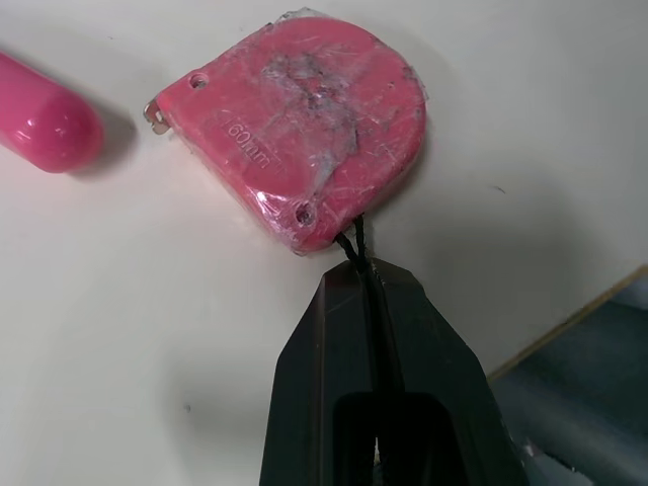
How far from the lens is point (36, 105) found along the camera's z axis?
3.52 inches

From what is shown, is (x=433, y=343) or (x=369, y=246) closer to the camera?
(x=433, y=343)

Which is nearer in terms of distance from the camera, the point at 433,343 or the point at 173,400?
the point at 433,343

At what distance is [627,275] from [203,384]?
0.11 metres

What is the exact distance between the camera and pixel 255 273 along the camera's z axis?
0.321ft

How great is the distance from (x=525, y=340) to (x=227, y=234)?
0.08 metres

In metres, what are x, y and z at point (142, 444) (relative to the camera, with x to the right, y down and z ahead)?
(-0.040, 0.045, 0.087)

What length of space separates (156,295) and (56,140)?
4.2 cm

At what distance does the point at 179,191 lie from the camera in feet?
0.34

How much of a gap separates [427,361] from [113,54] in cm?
11.7

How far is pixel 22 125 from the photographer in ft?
0.29

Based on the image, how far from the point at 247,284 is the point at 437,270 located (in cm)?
4.8

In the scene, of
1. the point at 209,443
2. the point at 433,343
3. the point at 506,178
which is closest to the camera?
the point at 433,343

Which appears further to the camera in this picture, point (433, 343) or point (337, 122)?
point (337, 122)

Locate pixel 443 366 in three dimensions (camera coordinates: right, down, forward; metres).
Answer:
(0.019, 0.019, 0.062)

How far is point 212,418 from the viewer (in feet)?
0.29

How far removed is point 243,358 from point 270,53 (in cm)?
7.6

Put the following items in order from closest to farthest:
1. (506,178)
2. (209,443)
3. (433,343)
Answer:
(433,343), (209,443), (506,178)

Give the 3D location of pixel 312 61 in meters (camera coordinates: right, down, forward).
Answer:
(-0.003, -0.046, 0.101)

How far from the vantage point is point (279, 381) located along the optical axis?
63 mm

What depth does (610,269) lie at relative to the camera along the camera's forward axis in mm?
106

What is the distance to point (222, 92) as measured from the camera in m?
0.10

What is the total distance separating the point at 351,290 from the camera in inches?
3.05
